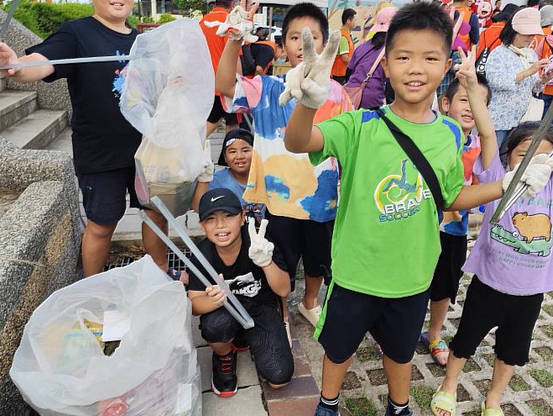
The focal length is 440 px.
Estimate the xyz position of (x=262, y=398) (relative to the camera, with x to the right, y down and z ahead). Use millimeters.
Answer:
(-70, 962, 2220)

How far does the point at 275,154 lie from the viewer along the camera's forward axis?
2275 mm

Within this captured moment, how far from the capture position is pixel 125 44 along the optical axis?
2.35 meters

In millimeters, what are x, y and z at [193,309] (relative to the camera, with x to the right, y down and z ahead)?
(-420, 515, 2240)

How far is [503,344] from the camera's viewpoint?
6.64 ft

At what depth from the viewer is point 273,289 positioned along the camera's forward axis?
2.24 meters

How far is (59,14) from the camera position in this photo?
925cm

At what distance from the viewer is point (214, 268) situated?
2.25 m

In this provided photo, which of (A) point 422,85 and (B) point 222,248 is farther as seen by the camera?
(B) point 222,248

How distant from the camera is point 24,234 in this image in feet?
6.81

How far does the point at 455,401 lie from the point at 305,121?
5.59 ft

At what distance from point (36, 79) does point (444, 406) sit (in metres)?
2.50

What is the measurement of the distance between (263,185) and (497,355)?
145 cm

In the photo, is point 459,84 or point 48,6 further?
point 48,6

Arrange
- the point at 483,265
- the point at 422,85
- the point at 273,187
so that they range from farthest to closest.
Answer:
the point at 273,187, the point at 483,265, the point at 422,85

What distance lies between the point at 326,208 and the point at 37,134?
3.28m

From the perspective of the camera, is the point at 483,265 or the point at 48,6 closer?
the point at 483,265

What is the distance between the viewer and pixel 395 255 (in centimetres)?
164

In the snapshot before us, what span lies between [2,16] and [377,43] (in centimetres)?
418

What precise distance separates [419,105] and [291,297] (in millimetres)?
1833

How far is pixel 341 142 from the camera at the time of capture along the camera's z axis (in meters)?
1.56

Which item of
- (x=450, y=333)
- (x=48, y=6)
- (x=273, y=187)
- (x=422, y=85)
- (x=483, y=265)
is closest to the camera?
(x=422, y=85)

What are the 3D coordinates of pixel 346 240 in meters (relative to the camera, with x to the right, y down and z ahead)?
(0.27, 0.13, 1.70)
